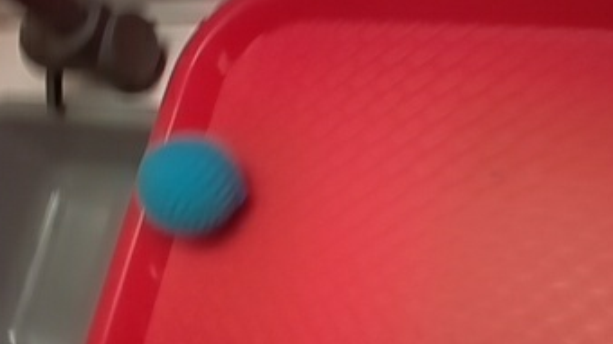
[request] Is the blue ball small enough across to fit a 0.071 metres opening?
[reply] yes
